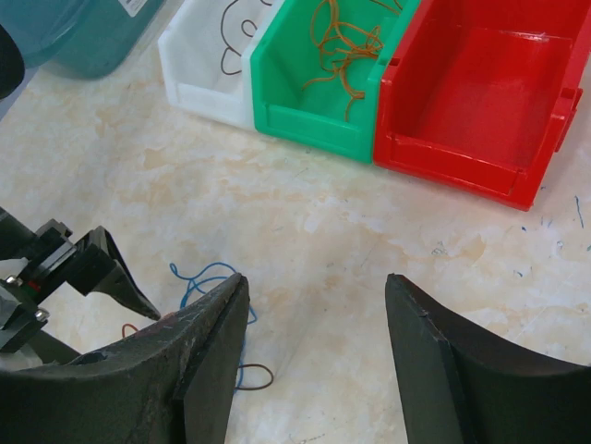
the spot at pixel (x=351, y=70) depth estimate ... 0.386 m
the spot at pixel (x=206, y=330) / the spot at pixel (x=351, y=70) distance ... 0.345 m
depth at the spot at pixel (x=531, y=186) ... 0.246 m
the spot at pixel (x=252, y=55) depth estimate ... 0.339 m
the spot at pixel (x=206, y=330) depth from viewpoint ... 0.098 m
the spot at pixel (x=404, y=49) z distance from camera ... 0.278 m
camera proximity the spot at pixel (x=333, y=226) vs the spot at pixel (x=109, y=302) ... The spot at pixel (x=333, y=226)
